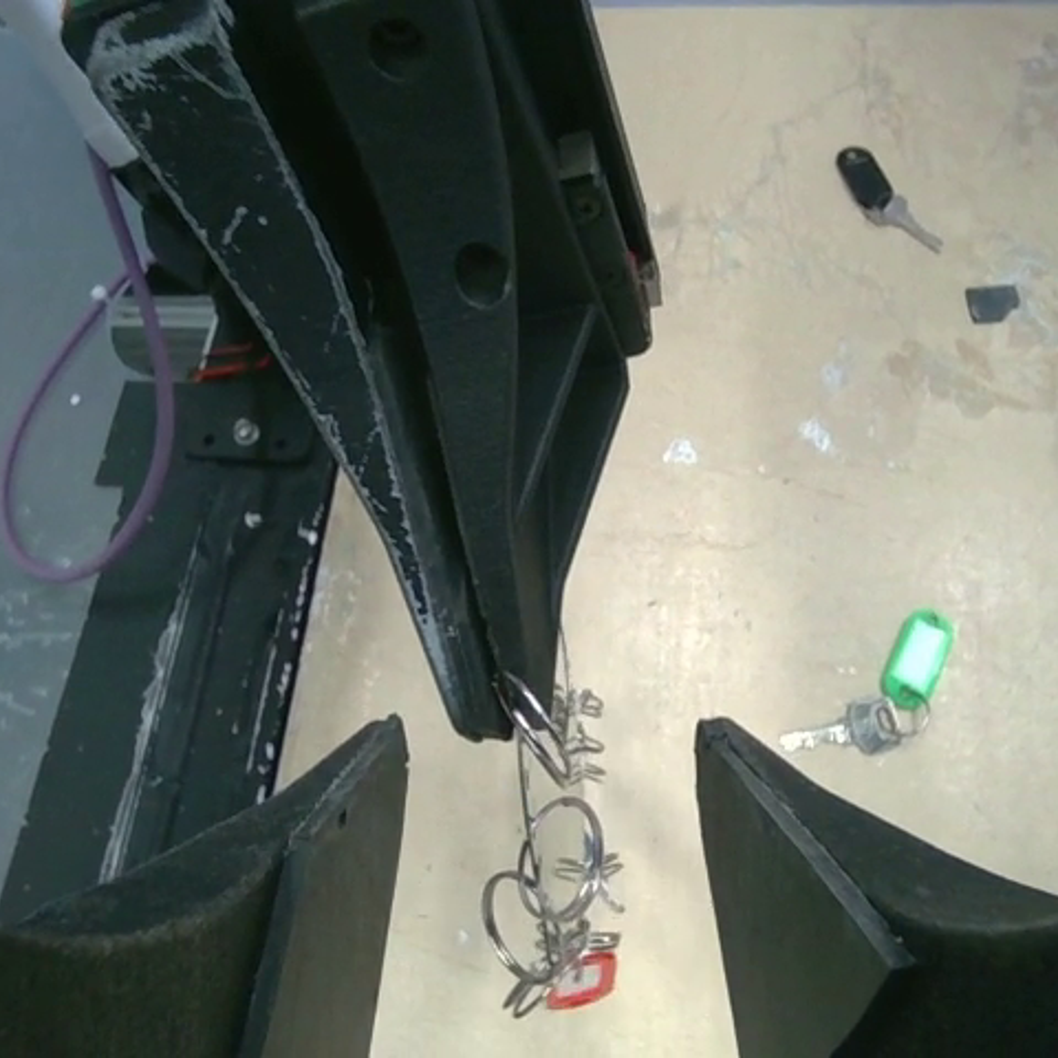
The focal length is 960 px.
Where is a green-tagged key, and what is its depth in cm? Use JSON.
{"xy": [926, 638], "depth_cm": 44.1}
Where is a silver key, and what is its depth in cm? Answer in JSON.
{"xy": [893, 219], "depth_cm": 54.4}
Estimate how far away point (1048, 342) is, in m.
0.503
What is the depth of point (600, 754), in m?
0.437
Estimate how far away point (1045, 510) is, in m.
0.466
